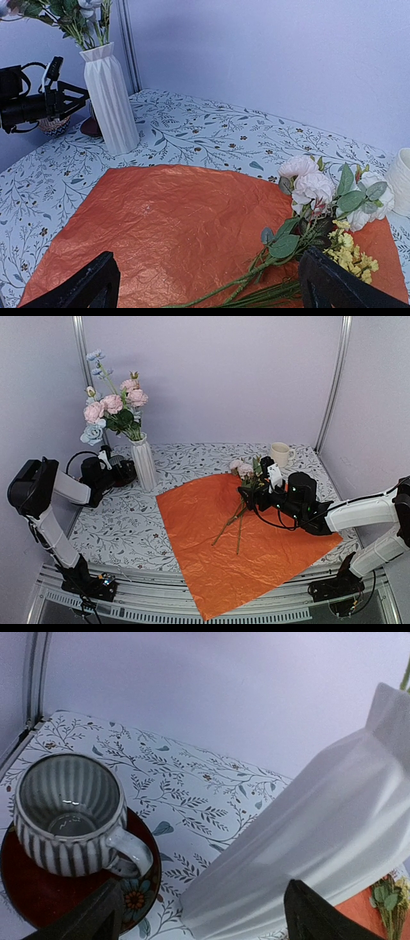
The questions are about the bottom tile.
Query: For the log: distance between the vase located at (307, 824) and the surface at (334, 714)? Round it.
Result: 17 in
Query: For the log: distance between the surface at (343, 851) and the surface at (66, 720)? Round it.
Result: 16 in
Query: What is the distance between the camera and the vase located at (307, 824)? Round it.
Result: 4 in
